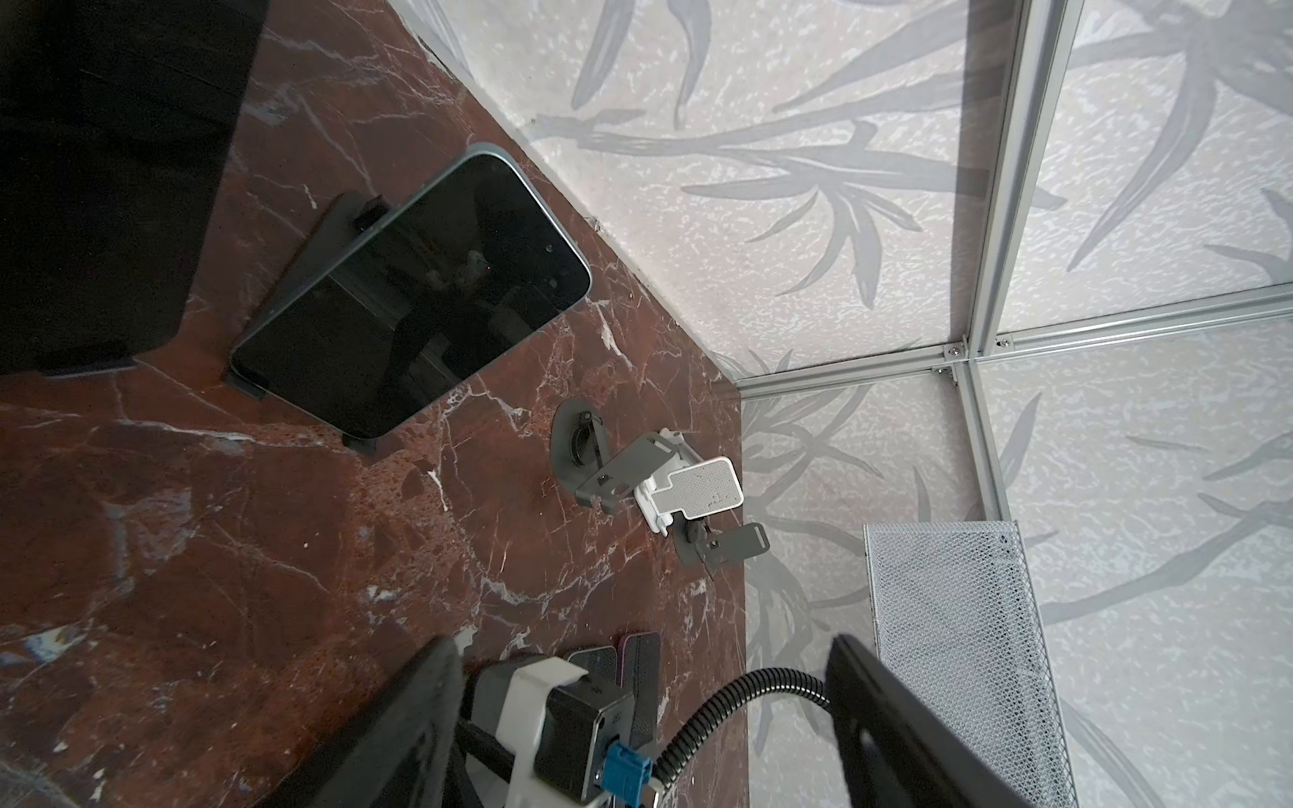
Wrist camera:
depth of the dark glossy phone seen at (413, 293)
In centimeters, please. 19 cm
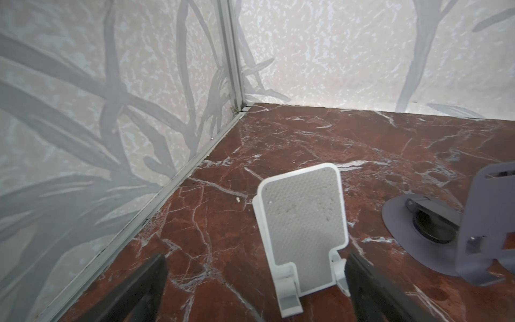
depth of the white phone stand seen at (303, 222)
In centimeters, please. 14 cm
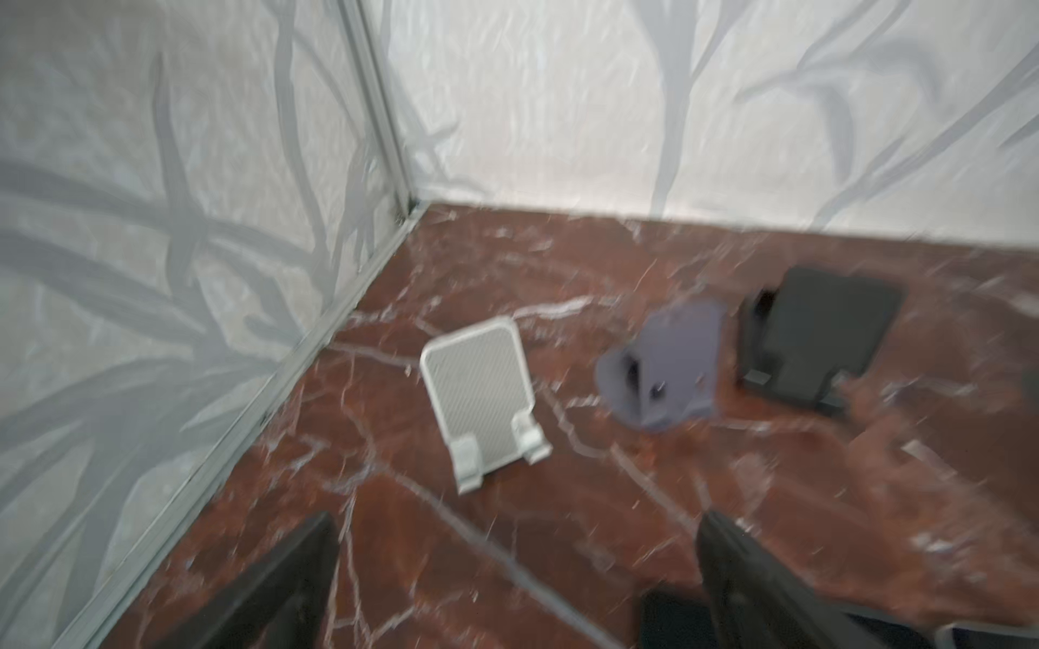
depth of the bare white stand seen at (479, 392)
In centimeters, please. 25 cm
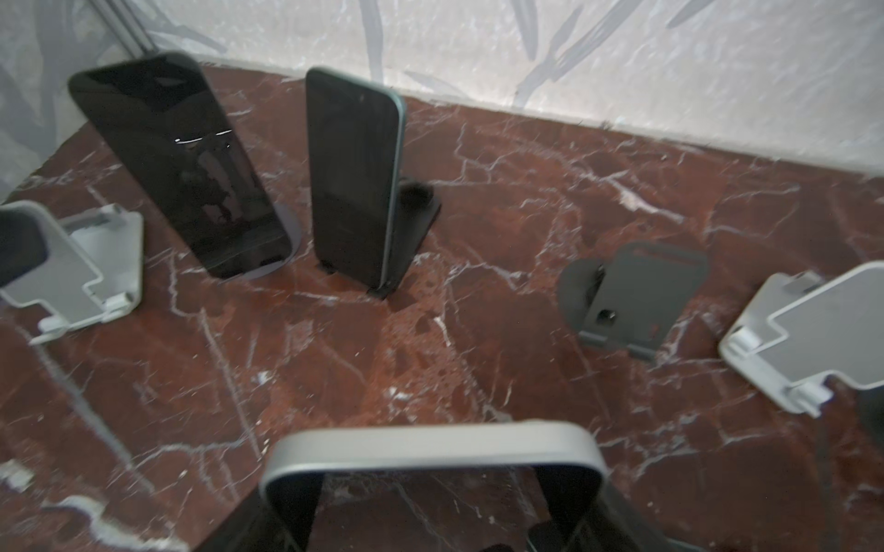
depth of the black phone seen at (177, 167)
In centimeters, please. 21 cm
